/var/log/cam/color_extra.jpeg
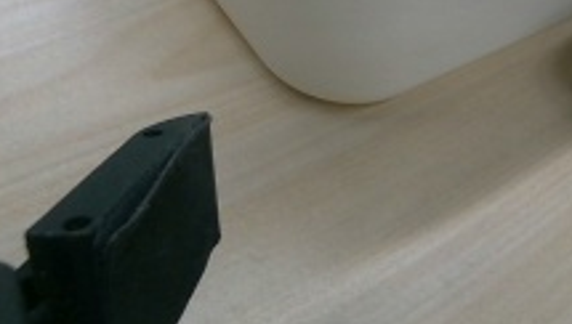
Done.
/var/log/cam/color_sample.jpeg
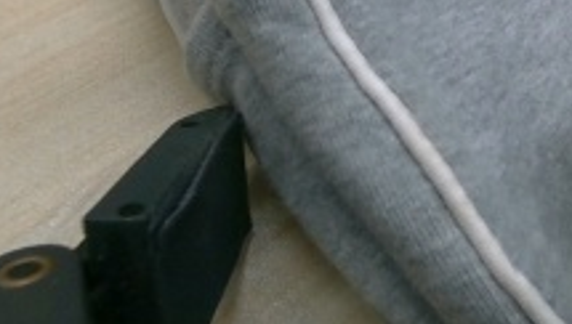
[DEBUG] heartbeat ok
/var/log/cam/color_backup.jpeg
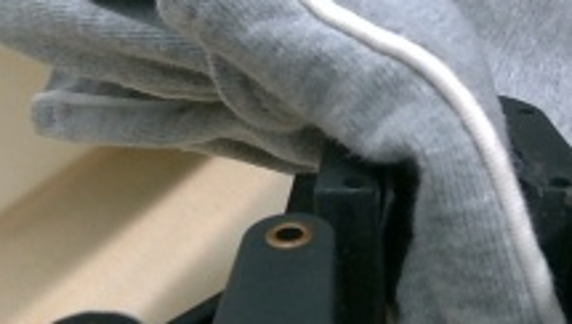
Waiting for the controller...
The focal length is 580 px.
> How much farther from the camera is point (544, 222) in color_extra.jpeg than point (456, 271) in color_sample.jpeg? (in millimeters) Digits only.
84
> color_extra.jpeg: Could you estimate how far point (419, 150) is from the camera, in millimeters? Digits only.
174
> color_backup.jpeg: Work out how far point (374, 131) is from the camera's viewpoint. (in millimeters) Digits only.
78
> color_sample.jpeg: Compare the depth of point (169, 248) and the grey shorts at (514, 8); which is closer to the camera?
point (169, 248)
